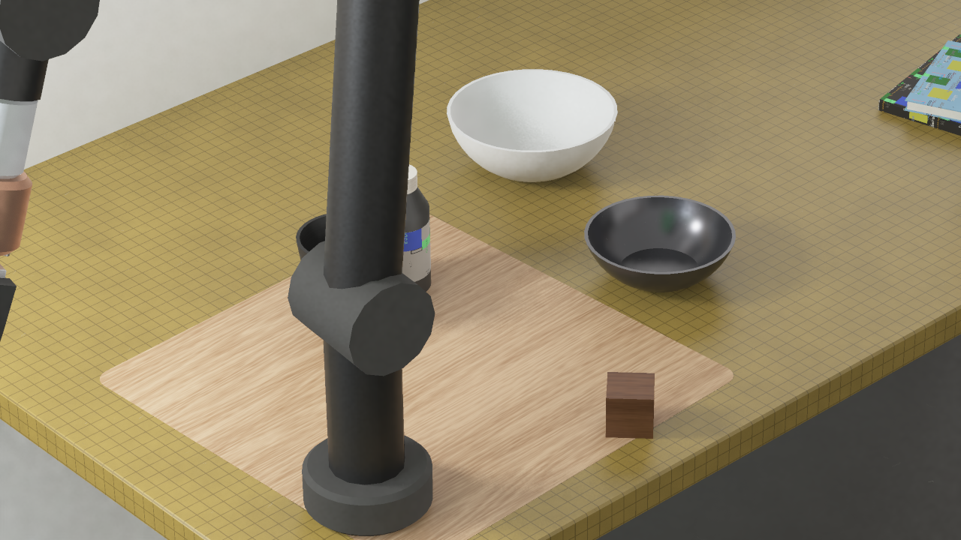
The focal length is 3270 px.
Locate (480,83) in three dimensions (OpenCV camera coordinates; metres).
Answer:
(0.000, -0.165, 2.884)

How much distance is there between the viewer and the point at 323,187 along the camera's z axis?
9.292 feet

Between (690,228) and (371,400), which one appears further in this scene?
(690,228)

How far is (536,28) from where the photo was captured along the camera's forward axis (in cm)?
307.8

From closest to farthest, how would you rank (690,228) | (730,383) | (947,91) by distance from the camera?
(730,383) < (690,228) < (947,91)

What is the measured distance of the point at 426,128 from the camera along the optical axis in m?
2.92

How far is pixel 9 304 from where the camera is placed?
2.08 meters

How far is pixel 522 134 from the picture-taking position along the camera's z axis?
289.5cm

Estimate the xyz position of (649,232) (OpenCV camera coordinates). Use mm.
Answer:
(142, -31, 2736)

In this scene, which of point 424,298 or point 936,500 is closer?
point 424,298

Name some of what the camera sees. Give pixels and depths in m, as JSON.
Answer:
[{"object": "cube", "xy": [630, 405], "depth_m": 2.488}]

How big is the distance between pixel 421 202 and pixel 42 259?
0.34m

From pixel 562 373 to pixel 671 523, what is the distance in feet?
3.15

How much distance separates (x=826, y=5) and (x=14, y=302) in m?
0.88

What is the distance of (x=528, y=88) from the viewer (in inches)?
114.20

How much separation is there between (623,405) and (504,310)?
0.21 meters

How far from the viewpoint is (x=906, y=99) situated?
2909mm

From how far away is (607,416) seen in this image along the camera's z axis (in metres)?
2.50
